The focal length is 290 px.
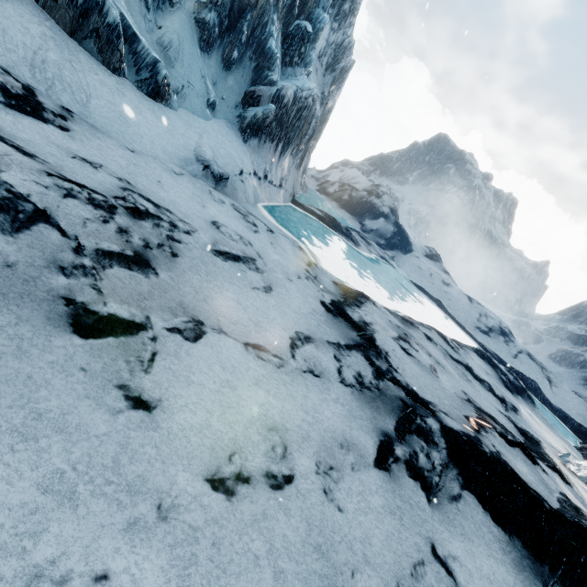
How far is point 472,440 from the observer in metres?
5.66

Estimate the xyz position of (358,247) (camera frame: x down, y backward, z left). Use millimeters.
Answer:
(-3901, -24719, -5446)

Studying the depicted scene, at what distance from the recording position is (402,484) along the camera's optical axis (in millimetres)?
4199

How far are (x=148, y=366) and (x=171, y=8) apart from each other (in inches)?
526

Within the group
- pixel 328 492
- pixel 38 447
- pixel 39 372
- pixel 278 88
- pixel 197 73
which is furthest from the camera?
pixel 278 88

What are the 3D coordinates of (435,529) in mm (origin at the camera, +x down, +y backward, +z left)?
(3129, -3889, -1877)

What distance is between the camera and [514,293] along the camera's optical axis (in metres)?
78.4

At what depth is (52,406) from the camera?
7.97 feet

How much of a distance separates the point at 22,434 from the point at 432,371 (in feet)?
27.0

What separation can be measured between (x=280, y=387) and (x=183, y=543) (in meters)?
2.19

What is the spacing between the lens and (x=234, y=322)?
4848mm

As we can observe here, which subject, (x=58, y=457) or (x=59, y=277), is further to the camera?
(x=59, y=277)

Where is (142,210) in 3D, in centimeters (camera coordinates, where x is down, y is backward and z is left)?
(-147, -521, 268)

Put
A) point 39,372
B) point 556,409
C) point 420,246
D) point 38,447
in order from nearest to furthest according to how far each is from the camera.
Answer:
point 38,447 → point 39,372 → point 556,409 → point 420,246

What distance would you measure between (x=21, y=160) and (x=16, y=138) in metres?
1.01

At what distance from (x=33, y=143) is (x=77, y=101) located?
324cm

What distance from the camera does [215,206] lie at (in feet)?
27.7

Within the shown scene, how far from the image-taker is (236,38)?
12.3 metres

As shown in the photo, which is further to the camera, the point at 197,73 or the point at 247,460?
the point at 197,73

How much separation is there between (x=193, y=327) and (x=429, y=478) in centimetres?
425

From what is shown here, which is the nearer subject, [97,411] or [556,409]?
[97,411]

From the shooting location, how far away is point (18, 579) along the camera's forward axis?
5.61 ft

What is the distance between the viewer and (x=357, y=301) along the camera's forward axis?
981 centimetres
